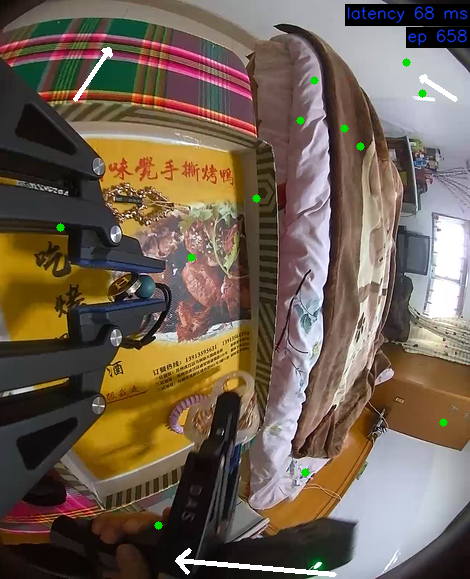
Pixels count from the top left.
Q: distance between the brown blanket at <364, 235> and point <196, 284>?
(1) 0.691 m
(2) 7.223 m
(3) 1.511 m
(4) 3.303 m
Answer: 1
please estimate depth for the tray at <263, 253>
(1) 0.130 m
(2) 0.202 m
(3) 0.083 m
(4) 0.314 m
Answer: 2
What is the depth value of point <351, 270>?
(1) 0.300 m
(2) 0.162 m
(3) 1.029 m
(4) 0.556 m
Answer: 4
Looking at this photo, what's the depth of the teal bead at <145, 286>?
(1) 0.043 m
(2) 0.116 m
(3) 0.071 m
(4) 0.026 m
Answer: 2
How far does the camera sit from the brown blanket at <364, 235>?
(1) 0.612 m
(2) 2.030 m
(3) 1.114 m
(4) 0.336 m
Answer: 1
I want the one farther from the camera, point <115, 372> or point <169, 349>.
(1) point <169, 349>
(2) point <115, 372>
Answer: 1
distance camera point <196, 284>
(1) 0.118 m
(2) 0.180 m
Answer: 2
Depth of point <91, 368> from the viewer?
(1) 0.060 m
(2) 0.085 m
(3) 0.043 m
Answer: 1
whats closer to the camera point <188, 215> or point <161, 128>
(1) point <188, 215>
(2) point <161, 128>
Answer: 2
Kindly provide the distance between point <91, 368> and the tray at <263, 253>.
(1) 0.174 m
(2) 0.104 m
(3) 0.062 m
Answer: 1
